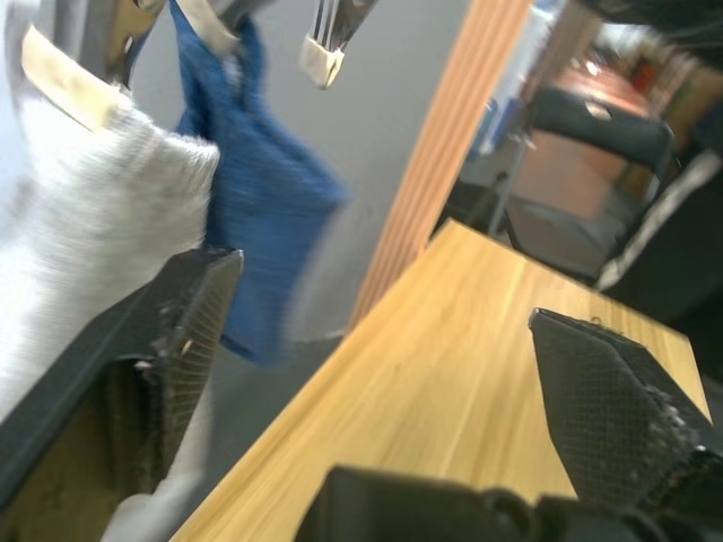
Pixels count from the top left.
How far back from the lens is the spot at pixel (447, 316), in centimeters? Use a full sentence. Seen from the camera, the spot at pixel (447, 316) lies at a depth of 37.7 cm.
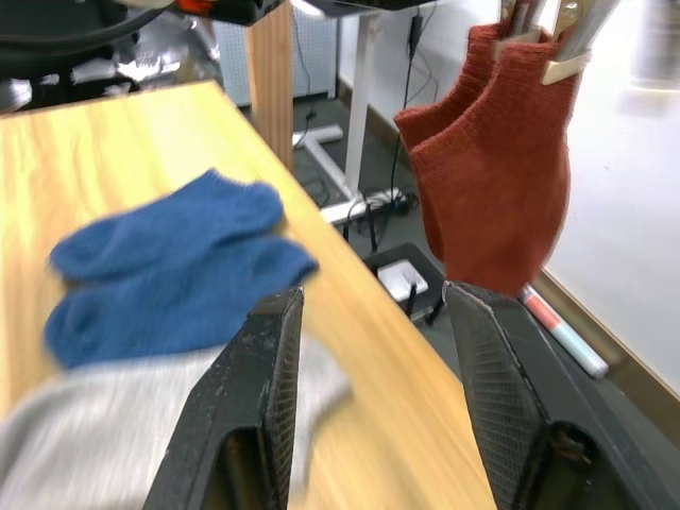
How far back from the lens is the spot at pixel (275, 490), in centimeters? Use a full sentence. Seen from the camera, the spot at pixel (275, 490) lies at a depth of 6.7 cm.
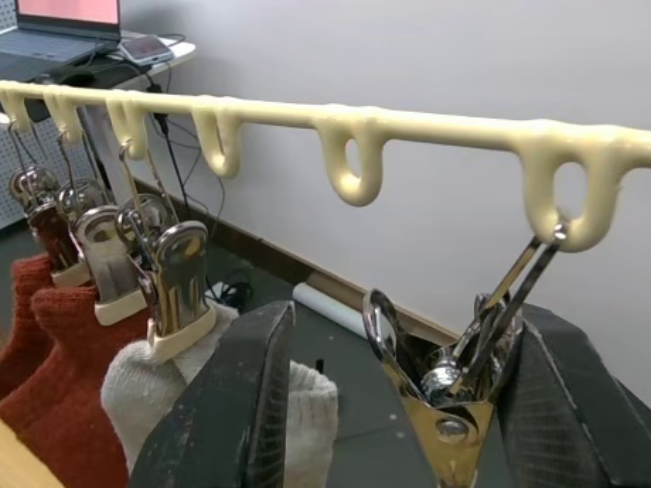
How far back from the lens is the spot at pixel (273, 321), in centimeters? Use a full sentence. Seen from the camera, the spot at pixel (273, 321) lies at a depth of 8.7 cm.
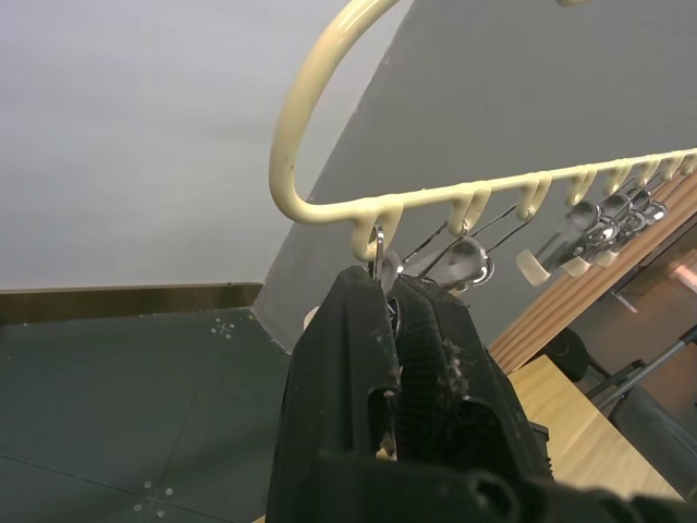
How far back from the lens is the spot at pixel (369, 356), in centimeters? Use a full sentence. Seen from the camera, the spot at pixel (369, 356) lies at a depth of 6.5 cm.
